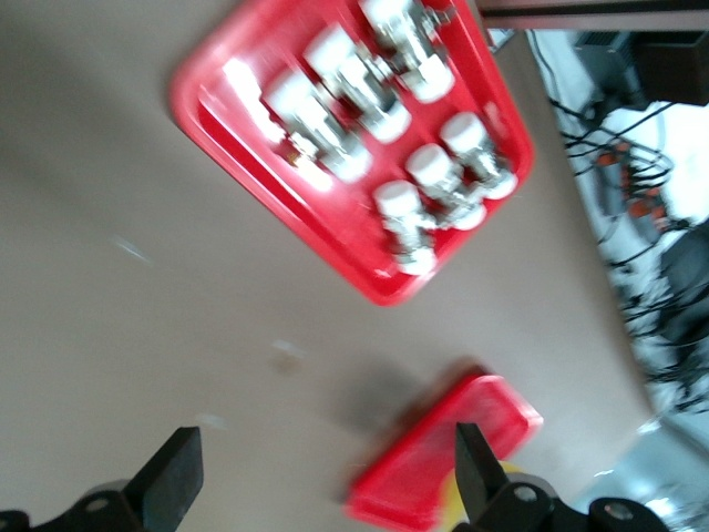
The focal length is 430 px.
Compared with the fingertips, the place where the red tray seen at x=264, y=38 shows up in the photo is higher.
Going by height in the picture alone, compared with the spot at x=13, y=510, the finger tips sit higher.
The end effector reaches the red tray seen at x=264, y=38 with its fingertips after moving 6.9 centimetres to the left, 24.1 centimetres up and 21.8 centimetres forward.
